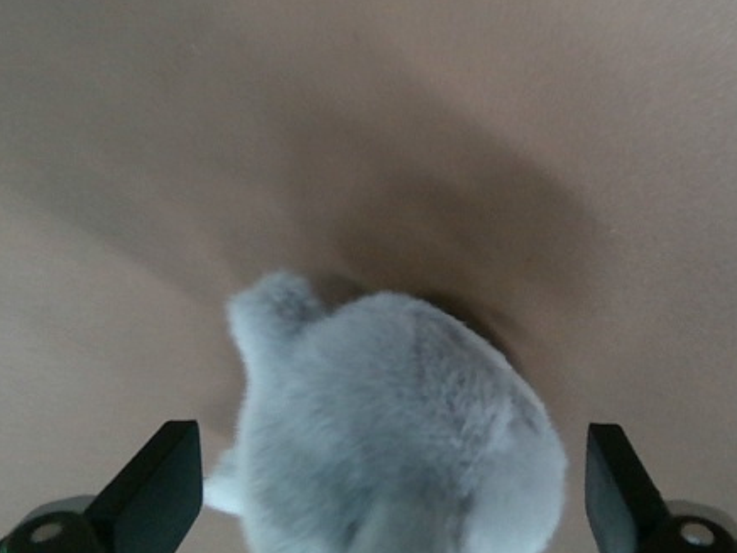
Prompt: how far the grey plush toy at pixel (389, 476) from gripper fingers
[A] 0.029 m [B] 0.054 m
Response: A

